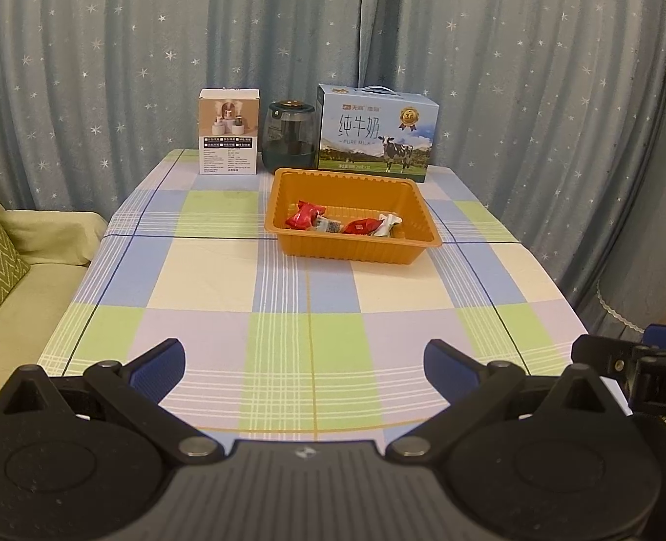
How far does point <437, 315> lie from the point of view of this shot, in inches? About 20 inches.
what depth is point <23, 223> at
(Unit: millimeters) 849 millimeters or so.
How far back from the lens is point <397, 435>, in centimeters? It's 36 centimeters away.
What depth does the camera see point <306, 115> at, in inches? Looks like 30 inches.
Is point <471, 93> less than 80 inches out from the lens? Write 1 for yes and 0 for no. 1
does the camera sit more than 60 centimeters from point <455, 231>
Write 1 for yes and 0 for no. 1
